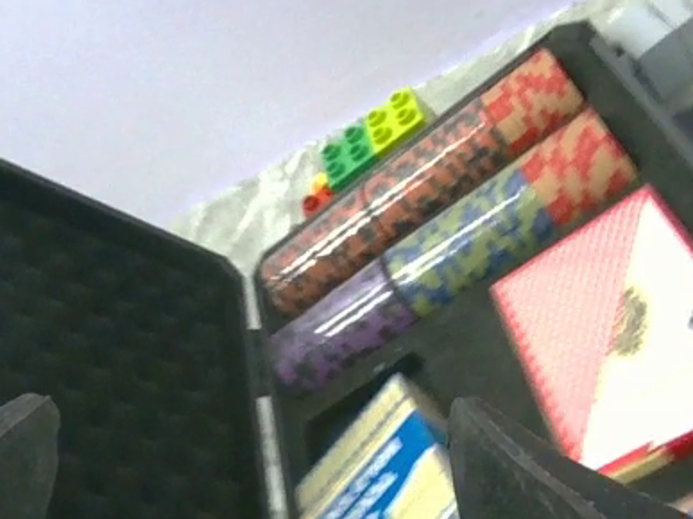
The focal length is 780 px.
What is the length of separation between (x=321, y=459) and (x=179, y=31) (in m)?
0.301

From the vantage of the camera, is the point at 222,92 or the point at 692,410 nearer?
the point at 692,410

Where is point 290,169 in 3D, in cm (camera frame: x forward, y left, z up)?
(56.1, 4.1, 6.4)

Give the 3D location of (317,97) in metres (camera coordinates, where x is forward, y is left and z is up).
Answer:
(0.536, 0.021, 0.109)

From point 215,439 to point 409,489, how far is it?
12.9cm

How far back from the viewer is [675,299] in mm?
254

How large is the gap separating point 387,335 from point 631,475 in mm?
123

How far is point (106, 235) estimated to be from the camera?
39.5cm

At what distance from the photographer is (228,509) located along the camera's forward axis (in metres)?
0.328

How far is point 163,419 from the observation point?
0.344 m

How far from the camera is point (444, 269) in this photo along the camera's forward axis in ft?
1.059

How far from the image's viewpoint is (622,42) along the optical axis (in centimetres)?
37.6

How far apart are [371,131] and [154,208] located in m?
0.280

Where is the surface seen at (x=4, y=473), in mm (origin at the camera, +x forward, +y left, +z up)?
(116, 54, -34)

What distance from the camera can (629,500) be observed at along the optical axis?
95 millimetres

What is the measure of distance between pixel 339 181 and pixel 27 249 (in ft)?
0.554

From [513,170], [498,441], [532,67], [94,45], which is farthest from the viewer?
[94,45]

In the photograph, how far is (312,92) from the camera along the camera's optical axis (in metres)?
0.532

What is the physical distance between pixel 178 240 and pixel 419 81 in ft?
0.649

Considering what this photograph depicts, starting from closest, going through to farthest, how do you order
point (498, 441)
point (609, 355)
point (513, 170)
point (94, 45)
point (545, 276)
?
point (498, 441)
point (609, 355)
point (545, 276)
point (513, 170)
point (94, 45)

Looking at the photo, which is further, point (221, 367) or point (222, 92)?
point (222, 92)

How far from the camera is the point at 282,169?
22.37 inches

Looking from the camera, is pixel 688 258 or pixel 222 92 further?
pixel 222 92
